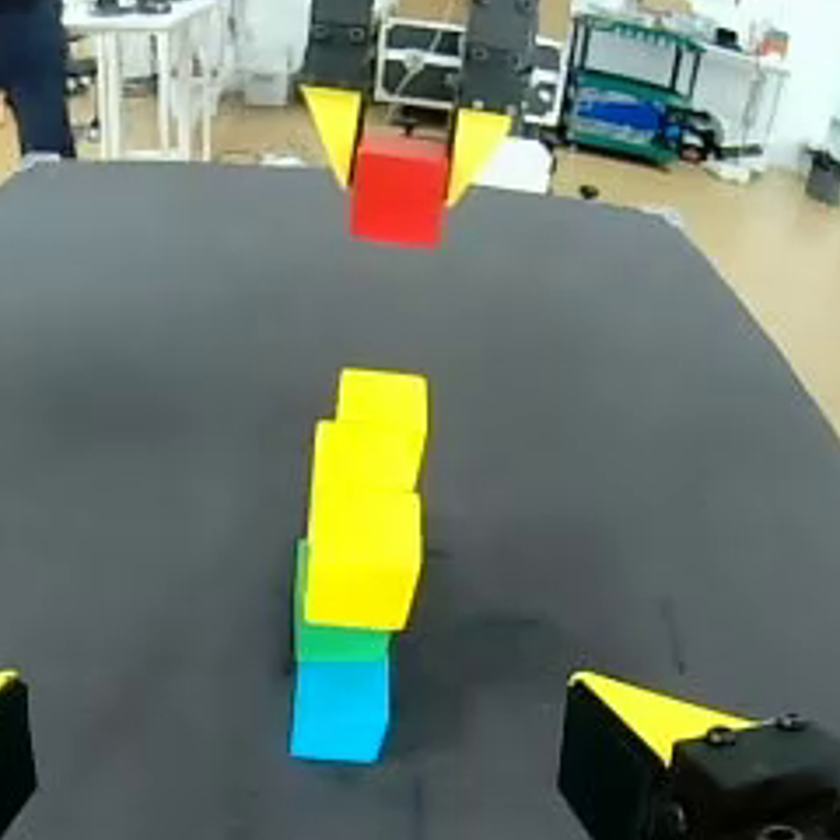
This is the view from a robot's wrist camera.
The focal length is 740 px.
**Quick check: width of the red cube @ <397, 197>? A rough figure will do. Reply in plain English.**
The span of the red cube @ <397, 197> from edge to edge is 0.03 meters.

**Quick check: width of the yellow cube @ <365, 537>? A rough figure will do. Reply in plain English.**
The span of the yellow cube @ <365, 537> from edge to edge is 0.03 meters.

**How far does the camera sit from the yellow cube @ <365, 537>? A rough figure will do. Reply in plain English.**
Seen from the camera, the yellow cube @ <365, 537> lies at a depth of 0.20 meters.

